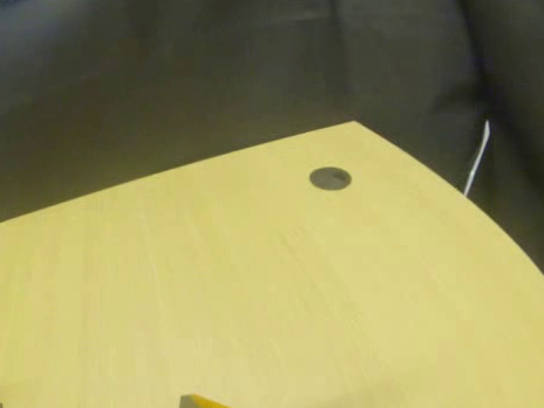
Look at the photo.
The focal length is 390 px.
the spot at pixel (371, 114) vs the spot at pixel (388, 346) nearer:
The spot at pixel (388, 346)
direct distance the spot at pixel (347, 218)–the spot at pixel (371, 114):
288 millimetres
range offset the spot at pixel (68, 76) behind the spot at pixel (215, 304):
108 millimetres
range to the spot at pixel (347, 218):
434 millimetres
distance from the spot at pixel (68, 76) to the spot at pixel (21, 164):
182 millimetres
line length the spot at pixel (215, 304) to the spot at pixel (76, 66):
397 millimetres
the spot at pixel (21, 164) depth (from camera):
487 millimetres
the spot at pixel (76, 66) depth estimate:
442 millimetres
